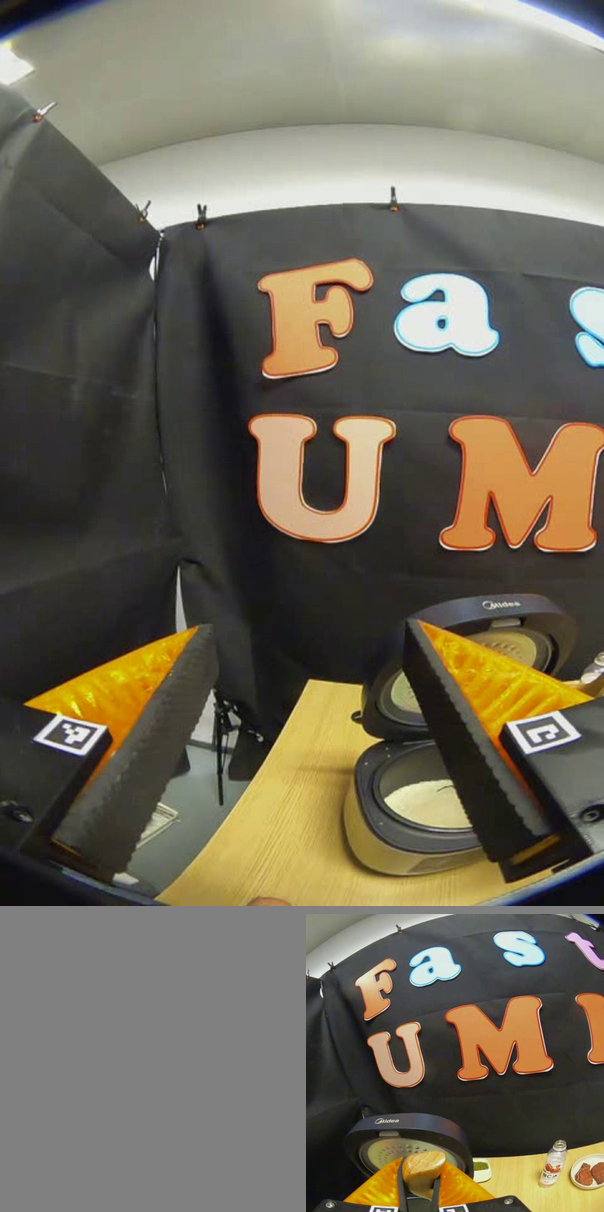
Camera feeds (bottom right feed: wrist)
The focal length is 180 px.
distance from camera to the raised lid at x=406, y=1135 in inches? Number only.
8.3
Need depth of the wooden spoon at x=423, y=1165 from the camera. In inches, please. Number only.
3.8
How far from the camera would you say the wooden table at x=524, y=1195 is in inches? Number only.
14.3
Length of the straight line joining the wooden table at x=524, y=1195 and the raised lid at x=406, y=1135 in inches? Number only.
18.7
Distance from camera to the spot at pixel x=335, y=1189 minus distance to the spot at pixel x=411, y=1124: what is it in inches? Number only.
10.5
Please report the distance between the lens and the small bottle at x=552, y=1164. In inches, please. Number only.
14.7
